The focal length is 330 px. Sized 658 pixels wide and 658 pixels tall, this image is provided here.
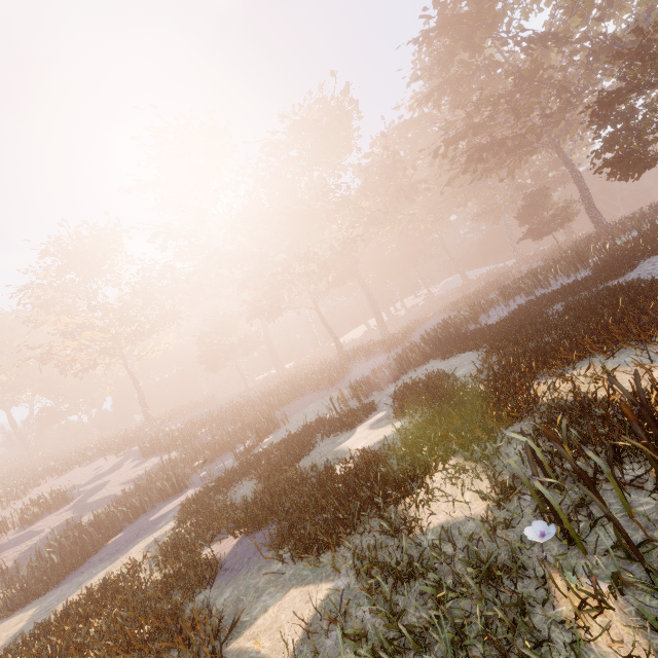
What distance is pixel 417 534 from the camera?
4941 mm

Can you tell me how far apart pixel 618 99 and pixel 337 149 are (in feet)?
136

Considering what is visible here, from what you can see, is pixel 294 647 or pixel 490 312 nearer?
pixel 294 647

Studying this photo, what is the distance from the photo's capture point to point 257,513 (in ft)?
28.3

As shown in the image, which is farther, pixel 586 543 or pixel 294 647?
pixel 294 647

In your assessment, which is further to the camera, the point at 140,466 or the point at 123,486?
the point at 140,466

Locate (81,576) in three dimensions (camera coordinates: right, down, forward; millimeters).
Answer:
(-9306, 9306, 12383)

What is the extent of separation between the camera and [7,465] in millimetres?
63250

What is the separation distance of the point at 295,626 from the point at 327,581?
28.3 inches

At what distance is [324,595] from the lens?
15.5 feet

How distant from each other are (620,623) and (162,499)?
2047cm

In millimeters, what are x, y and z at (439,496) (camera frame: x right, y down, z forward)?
(1810, 2735, 5387)

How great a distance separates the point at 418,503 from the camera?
213 inches

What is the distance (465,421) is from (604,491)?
3287 millimetres

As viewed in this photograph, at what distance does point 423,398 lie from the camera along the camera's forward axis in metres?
10.5

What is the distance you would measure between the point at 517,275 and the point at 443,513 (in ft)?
145

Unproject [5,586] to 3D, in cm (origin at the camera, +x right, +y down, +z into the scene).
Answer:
(-1469, 1170, 1495)

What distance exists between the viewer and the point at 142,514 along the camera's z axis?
59.2ft

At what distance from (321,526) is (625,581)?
4687mm

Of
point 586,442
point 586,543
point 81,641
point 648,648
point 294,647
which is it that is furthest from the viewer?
point 81,641

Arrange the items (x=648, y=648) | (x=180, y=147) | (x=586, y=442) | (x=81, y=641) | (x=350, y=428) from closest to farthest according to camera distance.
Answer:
1. (x=648, y=648)
2. (x=586, y=442)
3. (x=81, y=641)
4. (x=350, y=428)
5. (x=180, y=147)

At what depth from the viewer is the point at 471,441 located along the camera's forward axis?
21.5 ft

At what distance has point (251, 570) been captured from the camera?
21.7ft
